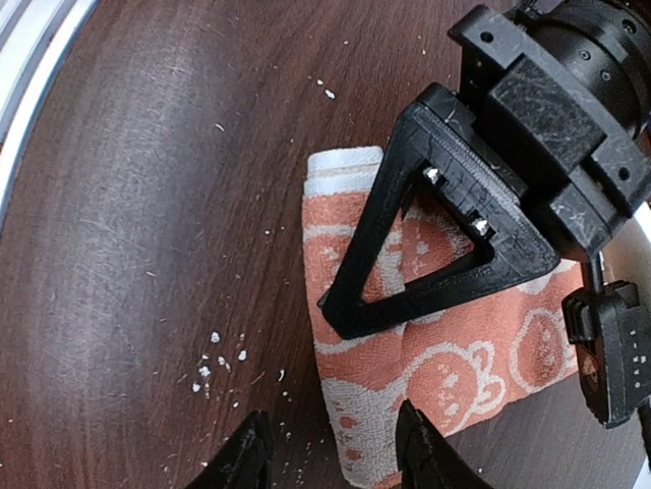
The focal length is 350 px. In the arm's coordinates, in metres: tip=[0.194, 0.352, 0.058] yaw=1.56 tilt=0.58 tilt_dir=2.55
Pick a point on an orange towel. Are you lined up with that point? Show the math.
Orange towel: at (475, 357)
Where the gripper would land: (296, 379)
Gap right in the picture ≈ 0.081 m
Gap up in the picture ≈ 0.003 m
Picture right, in the arm's axes = (cos(yaw), sin(yaw)) = (cos(1.56), sin(1.56)) = (0.011, 1.000)
Picture up, in the arm's axes = (-sin(yaw), cos(yaw)) = (-1.000, 0.011)
Move = gap right × picture right + gap up × picture up = 0.081 × (0.011, 1.000) + 0.003 × (-1.000, 0.011) = (-0.002, 0.081) m
Goal = tip + move = (0.194, 0.352) + (-0.002, 0.081) = (0.192, 0.433) m
Length of the move = √((-0.002)² + 0.081²) = 0.081 m
Lined up (within 0.02 m)? 0.081 ≥ 0.02, so no
